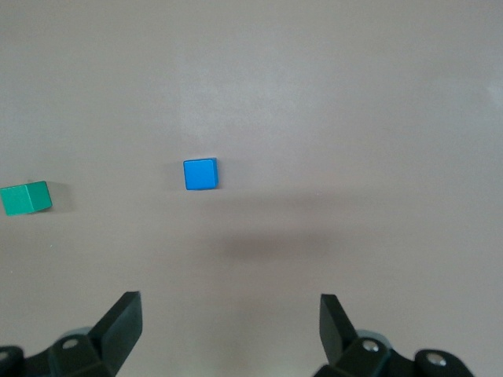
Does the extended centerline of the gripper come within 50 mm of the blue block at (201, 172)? No
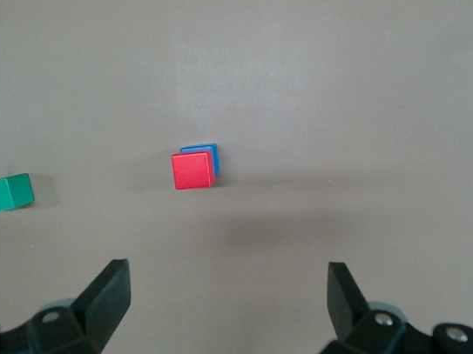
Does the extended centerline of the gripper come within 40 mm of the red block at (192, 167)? No
